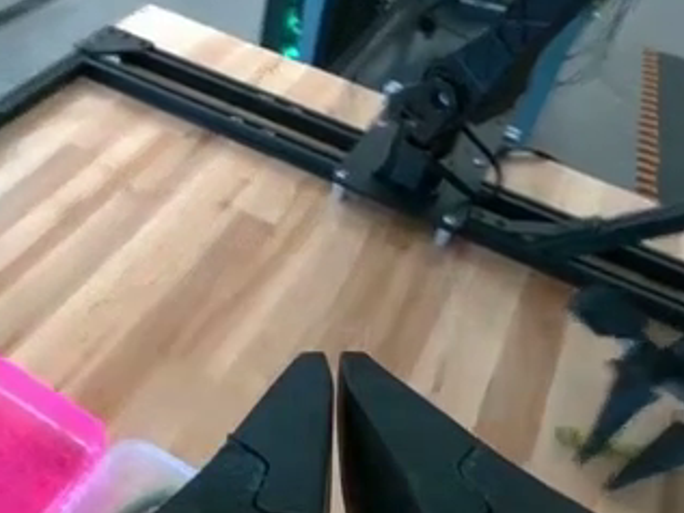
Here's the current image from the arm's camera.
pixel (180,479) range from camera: 0.436 metres
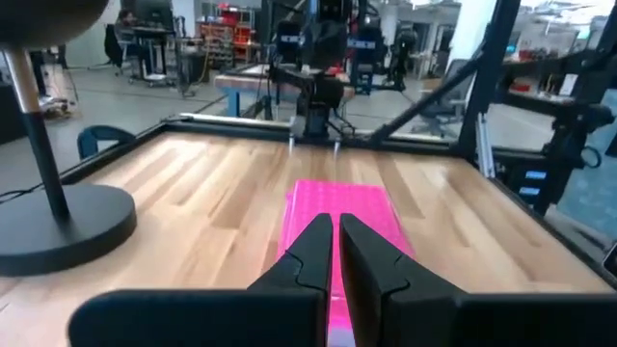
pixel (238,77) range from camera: 1.874 metres
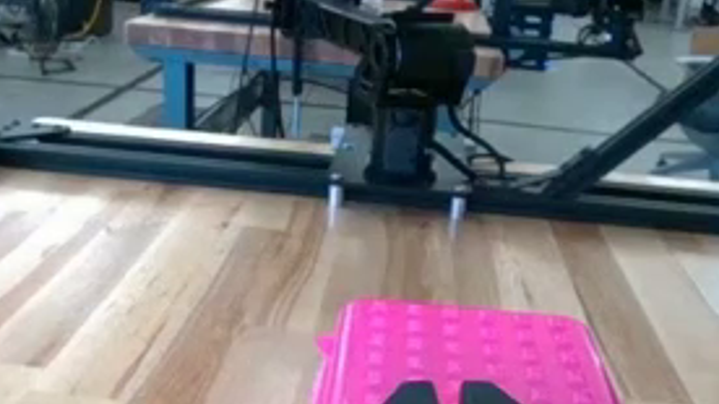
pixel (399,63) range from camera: 0.720 metres
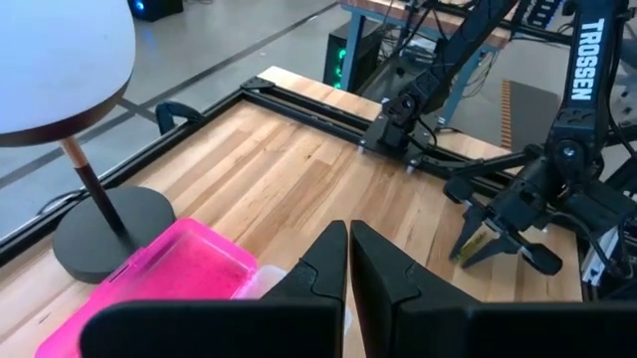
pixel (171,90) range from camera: 2.486 metres
